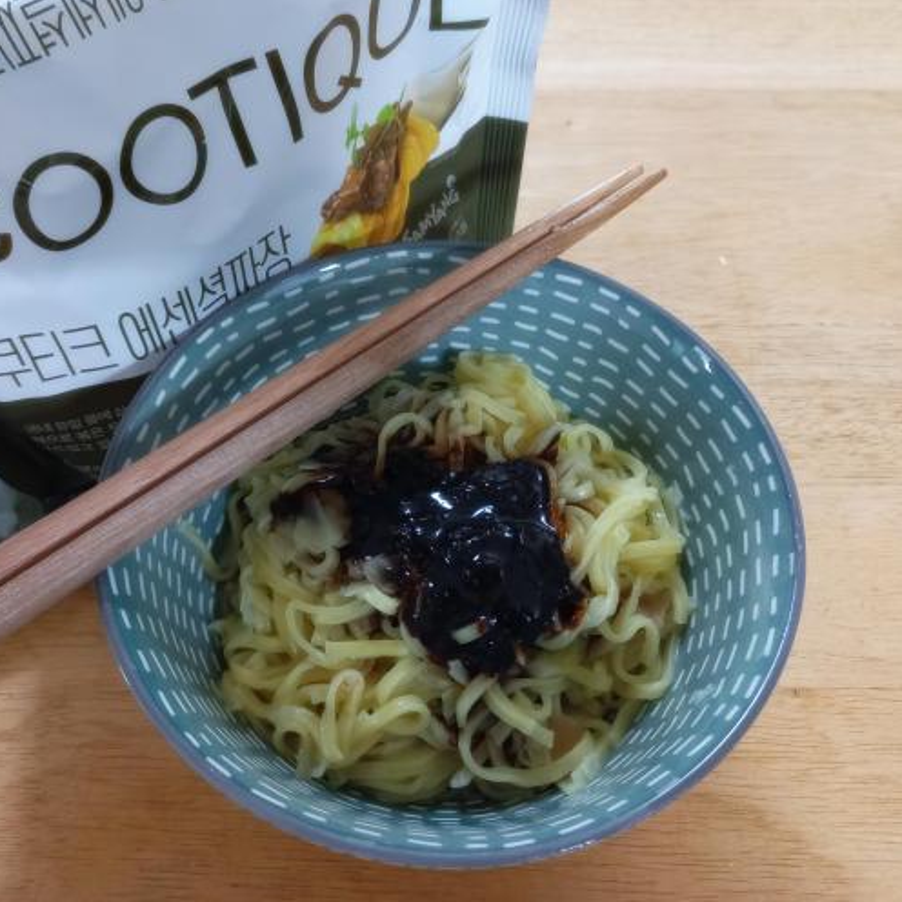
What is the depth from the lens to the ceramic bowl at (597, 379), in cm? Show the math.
Opposite edges: (101, 573), (807, 573)
True size across the view ≈ 17.5 cm
Apparent size = 807 - 101 = 706 px
Focal length ≈ 1050 px
Depth = focal length × true size / apparent size = 1050 × 17.5 / 706 = 26.0 cm
